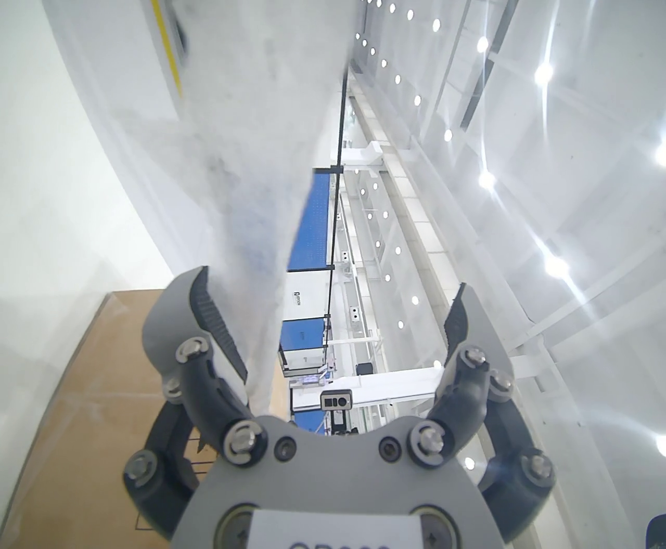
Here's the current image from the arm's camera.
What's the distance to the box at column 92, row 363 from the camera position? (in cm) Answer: Around 21.4 centimeters.
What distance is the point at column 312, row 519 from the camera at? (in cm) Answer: Around 4.7 centimeters.
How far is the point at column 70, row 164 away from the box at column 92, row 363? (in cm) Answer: Around 19.3 centimeters.
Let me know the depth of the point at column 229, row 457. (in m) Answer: Around 0.056 meters.
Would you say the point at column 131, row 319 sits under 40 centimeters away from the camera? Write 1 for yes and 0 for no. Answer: 1
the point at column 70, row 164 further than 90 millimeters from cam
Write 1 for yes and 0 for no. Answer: 1
